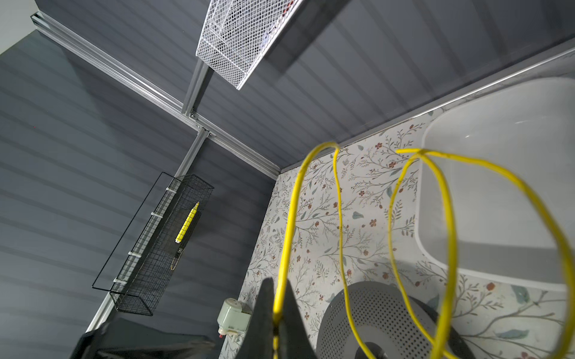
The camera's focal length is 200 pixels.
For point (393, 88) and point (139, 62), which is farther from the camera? point (139, 62)
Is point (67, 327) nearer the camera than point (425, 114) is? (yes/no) No.
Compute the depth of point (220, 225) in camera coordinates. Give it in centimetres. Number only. 80.9
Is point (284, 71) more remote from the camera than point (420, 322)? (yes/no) Yes.
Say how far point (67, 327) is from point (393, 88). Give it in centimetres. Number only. 101.7
